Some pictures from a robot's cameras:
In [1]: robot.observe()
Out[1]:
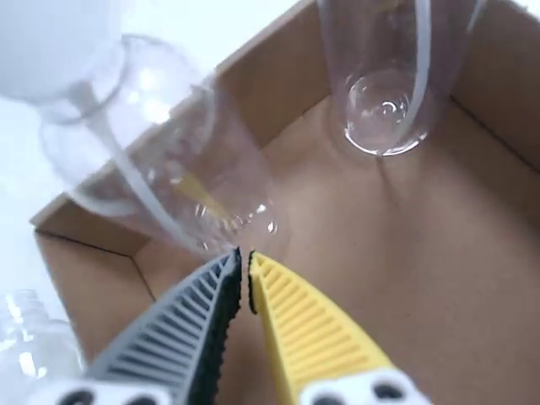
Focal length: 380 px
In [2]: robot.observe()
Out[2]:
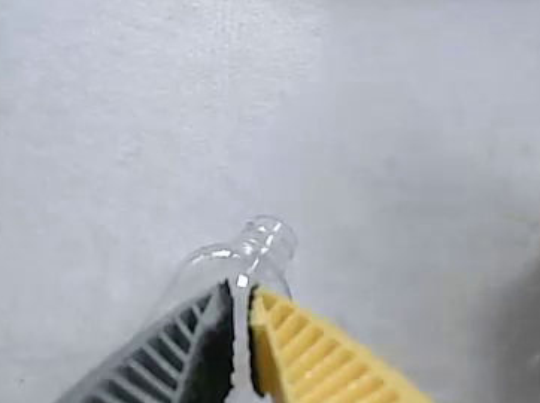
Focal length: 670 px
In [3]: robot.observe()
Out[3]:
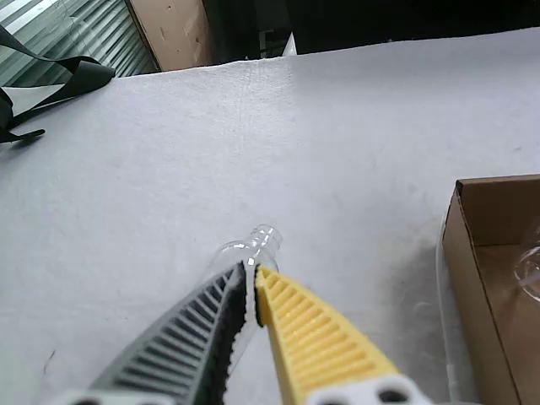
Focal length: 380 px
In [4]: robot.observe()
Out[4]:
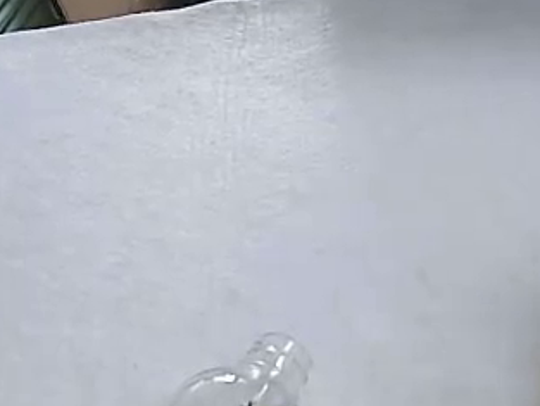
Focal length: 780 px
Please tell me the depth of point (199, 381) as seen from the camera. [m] Its depth is about 0.259 meters.
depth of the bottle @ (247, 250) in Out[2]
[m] The depth is 0.261 meters.
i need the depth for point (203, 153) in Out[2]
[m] Depth: 0.303 meters.
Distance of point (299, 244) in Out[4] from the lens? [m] Close to 0.303 meters.
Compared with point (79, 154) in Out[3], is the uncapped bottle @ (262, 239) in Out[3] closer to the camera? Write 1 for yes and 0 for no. 1
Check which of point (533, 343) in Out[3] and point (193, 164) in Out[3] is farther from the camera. Point (193, 164) in Out[3] is further.
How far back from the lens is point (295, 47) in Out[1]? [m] Looks like 0.143 meters.
